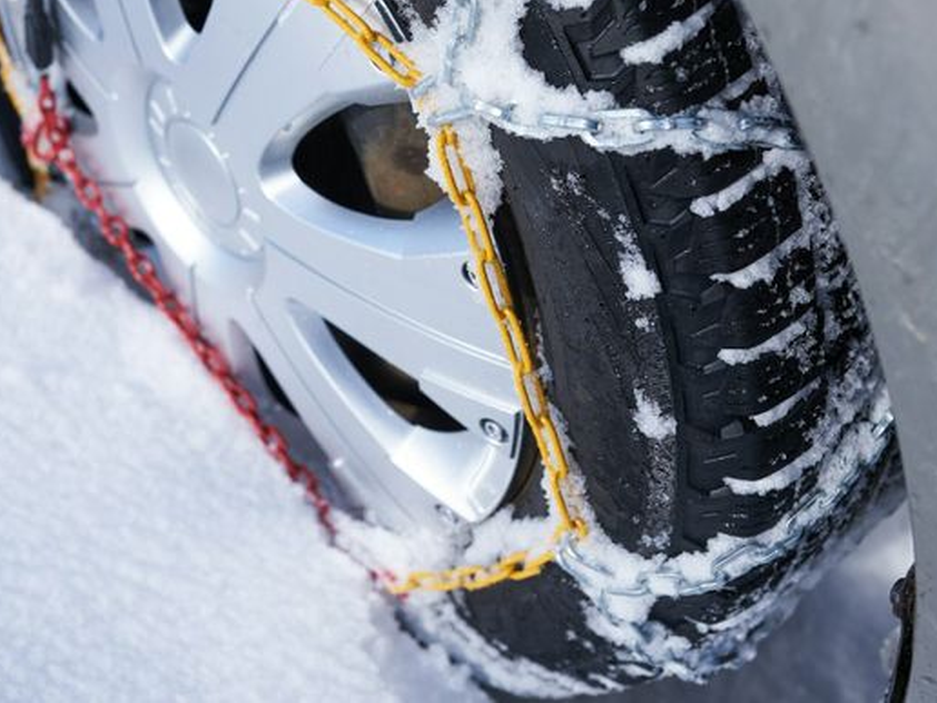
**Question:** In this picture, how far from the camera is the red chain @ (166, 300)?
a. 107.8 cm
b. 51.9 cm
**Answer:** a

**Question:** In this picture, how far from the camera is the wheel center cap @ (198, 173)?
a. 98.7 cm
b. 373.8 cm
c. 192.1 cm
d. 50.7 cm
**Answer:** a

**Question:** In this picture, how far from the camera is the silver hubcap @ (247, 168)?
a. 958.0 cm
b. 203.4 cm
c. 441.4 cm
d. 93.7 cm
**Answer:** d

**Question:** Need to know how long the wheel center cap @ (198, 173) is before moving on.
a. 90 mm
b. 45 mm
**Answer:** a

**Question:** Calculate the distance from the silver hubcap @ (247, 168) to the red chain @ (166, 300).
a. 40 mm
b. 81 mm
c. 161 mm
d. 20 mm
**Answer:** c

